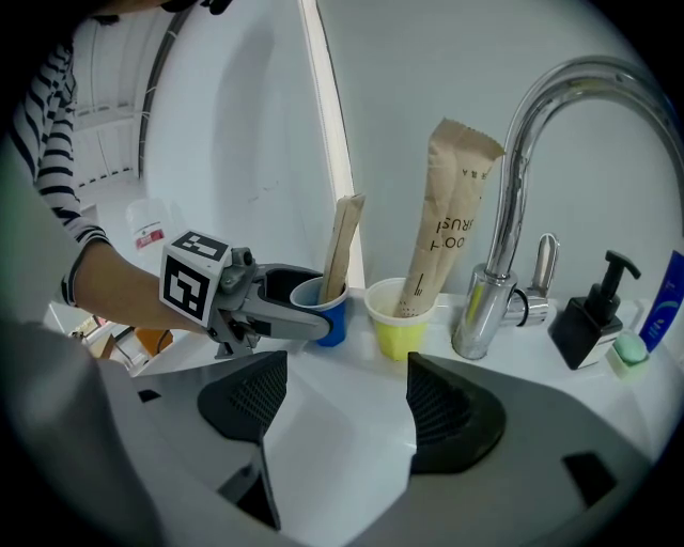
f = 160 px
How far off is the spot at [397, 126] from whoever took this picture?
The estimated depth of the spot at [397, 126] from the camera is 258 mm.

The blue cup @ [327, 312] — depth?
In camera coordinates, the blue cup @ [327, 312] has a depth of 169 mm.

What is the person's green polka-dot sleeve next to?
The sleeve is striped, not polka-dot.

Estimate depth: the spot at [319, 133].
The z-distance from the camera to the spot at [319, 133] is 264 mm.

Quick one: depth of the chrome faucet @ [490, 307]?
The camera depth at the chrome faucet @ [490, 307] is 127 mm.

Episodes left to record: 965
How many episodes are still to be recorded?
965 episodes

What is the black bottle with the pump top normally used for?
Dispensing liquid soap

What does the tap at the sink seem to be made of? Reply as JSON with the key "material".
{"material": "metal"}

